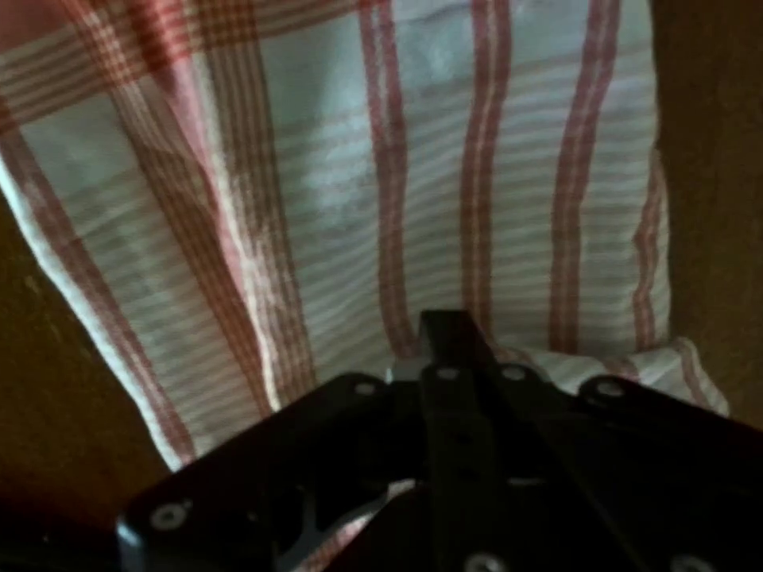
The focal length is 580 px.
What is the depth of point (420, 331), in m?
0.159
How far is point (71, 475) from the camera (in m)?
0.329
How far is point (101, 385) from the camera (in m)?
0.294
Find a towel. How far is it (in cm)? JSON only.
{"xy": [334, 199], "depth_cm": 17.0}
